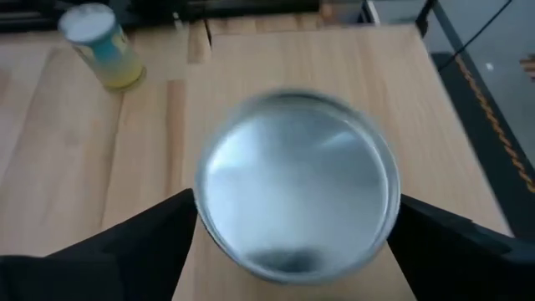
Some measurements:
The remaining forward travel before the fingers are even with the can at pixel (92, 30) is 10 in.
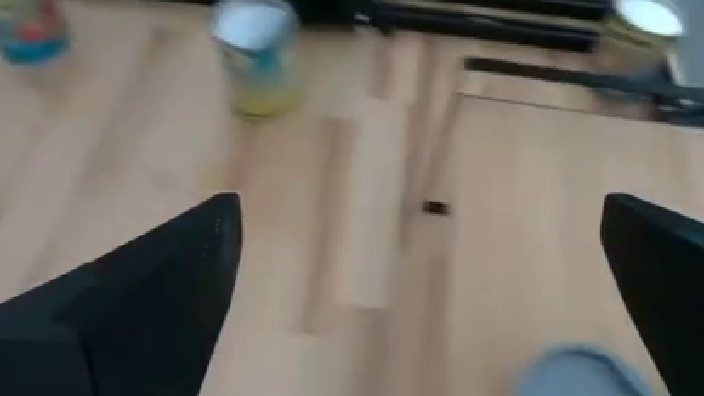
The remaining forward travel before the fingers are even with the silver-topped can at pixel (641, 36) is 15 in.
